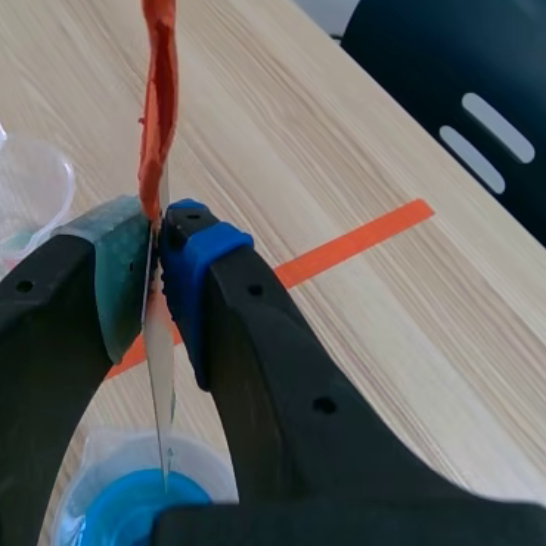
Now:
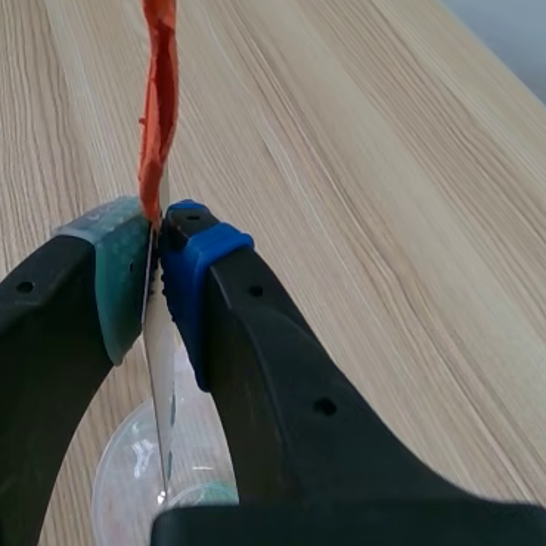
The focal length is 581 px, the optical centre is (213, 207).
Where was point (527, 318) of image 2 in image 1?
[253, 121]
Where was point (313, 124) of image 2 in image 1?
[101, 10]
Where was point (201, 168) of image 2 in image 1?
[11, 46]
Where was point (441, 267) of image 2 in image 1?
[195, 96]
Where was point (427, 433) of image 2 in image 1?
[179, 193]
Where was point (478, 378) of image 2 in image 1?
[216, 159]
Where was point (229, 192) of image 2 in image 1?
[34, 61]
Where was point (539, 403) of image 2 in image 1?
[256, 169]
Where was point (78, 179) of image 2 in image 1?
out of view
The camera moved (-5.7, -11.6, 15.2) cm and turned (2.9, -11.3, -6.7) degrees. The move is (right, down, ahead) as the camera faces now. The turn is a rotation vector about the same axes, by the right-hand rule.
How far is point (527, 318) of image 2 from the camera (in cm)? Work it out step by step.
Match in image 1: (253, 121)
Lens distortion: small
Corrected for the turn = (253, 121) rotated by (-2.9, 11.3, 6.7) degrees = (379, 161)
Shift in y = 161 - 318 = -157 px
Pixels from centre = 161 - 207 = -46 px
Depth = (focal length · move down - pixels from centre · move ahead) / shift = (581 · (-11.6) - (-46) · 15.2) / (-157) = (-6739.6 - (-699.2)) / (-157) = -6040.4 / (-157) = 38.5 cm
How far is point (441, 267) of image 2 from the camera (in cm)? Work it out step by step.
Match in image 1: (195, 96)
Lens distortion: small
Corrected for the turn = (195, 96) rotated by (-2.9, 11.3, 6.7) degrees = (321, 130)
Shift in y = 130 - 267 = -137 px
Pixels from centre = 130 - 207 = -77 px
Depth = (focal length · move down - pixels from centre · move ahead) / shift = (581 · (-11.6) - (-77) · 15.2) / (-137) = (-6739.6 - (-1170.4)) / (-137) = -5569.2 / (-137) = 40.7 cm
